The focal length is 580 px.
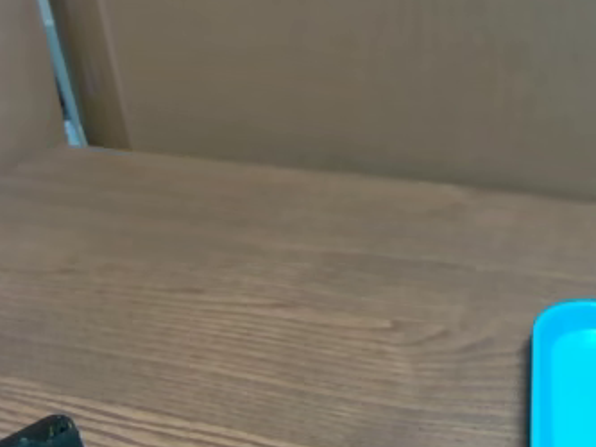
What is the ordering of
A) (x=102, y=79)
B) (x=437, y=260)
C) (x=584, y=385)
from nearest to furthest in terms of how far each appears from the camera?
1. (x=584, y=385)
2. (x=437, y=260)
3. (x=102, y=79)

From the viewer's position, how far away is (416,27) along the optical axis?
1.819 feet

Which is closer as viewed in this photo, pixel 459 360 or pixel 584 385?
pixel 584 385

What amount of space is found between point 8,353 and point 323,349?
0.202m

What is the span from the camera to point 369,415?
322 mm

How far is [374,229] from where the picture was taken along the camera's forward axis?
52.2 cm

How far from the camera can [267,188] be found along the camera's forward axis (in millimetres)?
613

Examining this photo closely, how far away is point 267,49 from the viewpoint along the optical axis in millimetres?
634

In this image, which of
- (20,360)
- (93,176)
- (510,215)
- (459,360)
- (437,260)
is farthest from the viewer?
(93,176)

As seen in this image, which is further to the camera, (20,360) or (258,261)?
(258,261)

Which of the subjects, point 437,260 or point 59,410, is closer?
point 59,410

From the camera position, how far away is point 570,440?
0.293 m

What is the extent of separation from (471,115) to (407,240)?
6.37 inches

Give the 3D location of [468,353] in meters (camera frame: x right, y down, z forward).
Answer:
(0.110, 0.084, 0.364)

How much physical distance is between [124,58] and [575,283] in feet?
1.848

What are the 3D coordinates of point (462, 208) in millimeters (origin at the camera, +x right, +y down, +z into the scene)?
(160, -15, 552)

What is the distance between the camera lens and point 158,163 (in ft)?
2.251

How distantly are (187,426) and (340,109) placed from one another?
1.308 feet

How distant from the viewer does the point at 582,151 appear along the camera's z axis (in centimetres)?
54.3

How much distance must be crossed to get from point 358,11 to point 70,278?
0.359m

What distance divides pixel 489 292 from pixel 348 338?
12.1 centimetres

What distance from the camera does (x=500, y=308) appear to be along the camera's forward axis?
406 millimetres

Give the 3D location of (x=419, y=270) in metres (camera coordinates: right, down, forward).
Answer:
(0.098, 0.038, 0.456)
